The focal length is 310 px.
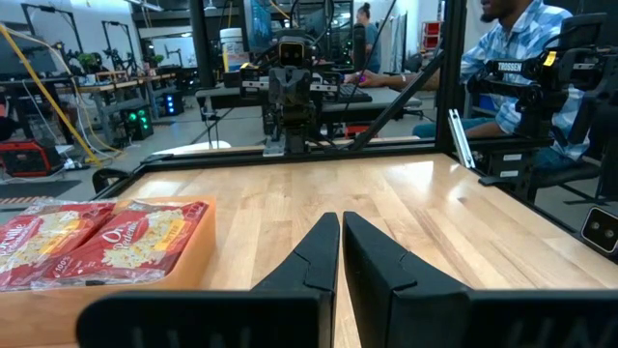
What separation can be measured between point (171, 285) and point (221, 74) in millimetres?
1077

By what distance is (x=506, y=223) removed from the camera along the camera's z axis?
447 mm

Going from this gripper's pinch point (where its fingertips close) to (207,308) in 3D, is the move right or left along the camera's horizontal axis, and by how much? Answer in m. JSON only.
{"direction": "left", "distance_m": 0.022}

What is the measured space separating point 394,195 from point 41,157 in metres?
3.976

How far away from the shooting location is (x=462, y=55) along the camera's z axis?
701 millimetres

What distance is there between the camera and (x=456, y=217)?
0.472 m

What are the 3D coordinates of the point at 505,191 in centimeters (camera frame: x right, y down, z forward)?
(33.8, 2.5, 54.2)

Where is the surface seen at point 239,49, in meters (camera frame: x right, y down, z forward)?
(-0.293, -0.521, 1.274)

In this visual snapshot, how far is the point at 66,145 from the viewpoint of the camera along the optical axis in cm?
348.2

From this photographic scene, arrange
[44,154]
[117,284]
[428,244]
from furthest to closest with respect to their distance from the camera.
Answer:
1. [44,154]
2. [428,244]
3. [117,284]

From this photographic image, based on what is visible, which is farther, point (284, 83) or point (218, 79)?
point (218, 79)

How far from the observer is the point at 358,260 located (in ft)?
0.272

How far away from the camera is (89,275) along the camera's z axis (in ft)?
0.911

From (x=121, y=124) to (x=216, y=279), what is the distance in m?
4.633

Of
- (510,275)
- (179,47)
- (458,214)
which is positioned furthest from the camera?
(179,47)

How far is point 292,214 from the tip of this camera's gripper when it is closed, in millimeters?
405

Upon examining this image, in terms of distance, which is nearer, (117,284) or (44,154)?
(117,284)

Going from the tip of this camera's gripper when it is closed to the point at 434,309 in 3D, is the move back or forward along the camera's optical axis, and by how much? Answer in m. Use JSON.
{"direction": "back", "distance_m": 0.066}

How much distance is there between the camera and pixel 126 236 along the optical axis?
333 millimetres

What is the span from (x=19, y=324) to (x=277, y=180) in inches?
17.20

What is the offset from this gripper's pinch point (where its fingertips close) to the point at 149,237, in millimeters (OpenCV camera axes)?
(-185, 45, 225)

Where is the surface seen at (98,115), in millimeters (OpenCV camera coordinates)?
(-2686, -776, 3894)

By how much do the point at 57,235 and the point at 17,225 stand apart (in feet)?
0.193

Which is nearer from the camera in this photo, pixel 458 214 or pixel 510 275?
pixel 510 275

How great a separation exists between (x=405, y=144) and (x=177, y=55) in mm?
5012

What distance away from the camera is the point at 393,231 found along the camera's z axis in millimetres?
443

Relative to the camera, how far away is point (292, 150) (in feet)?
2.509
